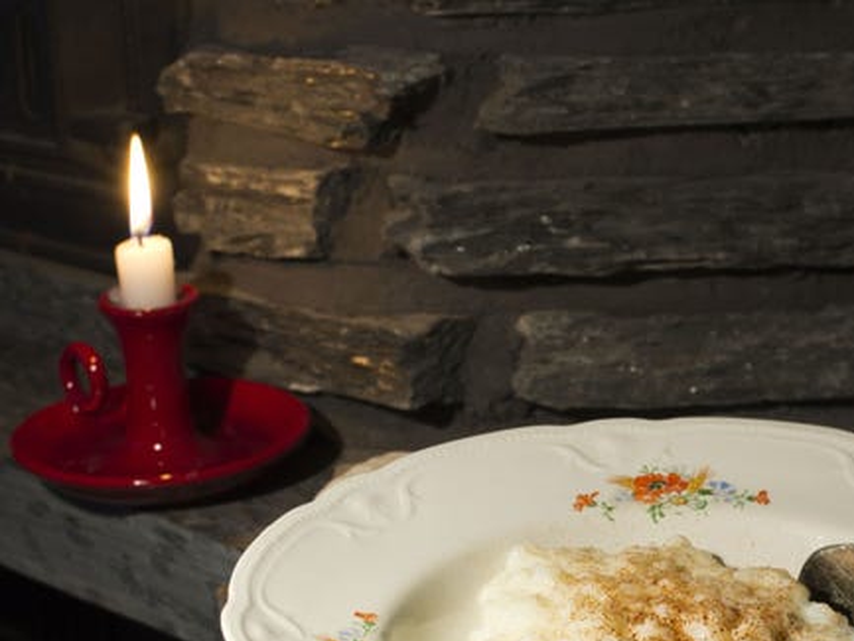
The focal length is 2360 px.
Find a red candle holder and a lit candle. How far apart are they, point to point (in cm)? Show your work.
Red candle holder: at (152, 419), depth ≈ 99.6 cm
Lit candle: at (142, 247), depth ≈ 96.3 cm
Gap in the image plane ≈ 6.9 cm
Depth gap = 99.6 − 96.3 = 3.3 cm
Total distance = √(gap in the image plane² + depth gap²) = √(6.9² + 3.3²) = 7.6 cm
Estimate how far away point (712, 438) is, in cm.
86.6
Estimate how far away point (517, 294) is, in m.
1.016
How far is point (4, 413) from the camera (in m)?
1.088
